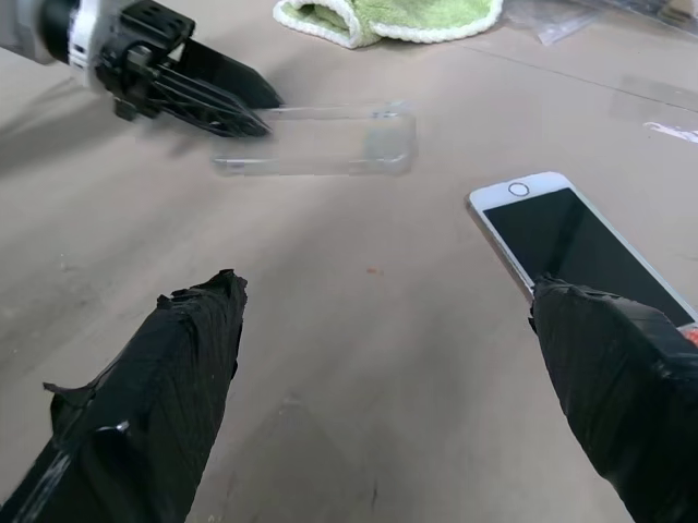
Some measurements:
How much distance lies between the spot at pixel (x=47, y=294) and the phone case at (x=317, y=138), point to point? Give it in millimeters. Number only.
174
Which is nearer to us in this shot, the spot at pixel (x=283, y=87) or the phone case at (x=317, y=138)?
phone case at (x=317, y=138)
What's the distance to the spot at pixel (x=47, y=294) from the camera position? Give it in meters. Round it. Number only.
0.21
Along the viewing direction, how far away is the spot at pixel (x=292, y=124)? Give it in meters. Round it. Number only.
0.29
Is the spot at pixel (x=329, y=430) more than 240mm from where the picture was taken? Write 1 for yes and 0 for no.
0
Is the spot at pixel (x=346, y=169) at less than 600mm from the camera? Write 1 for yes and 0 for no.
1
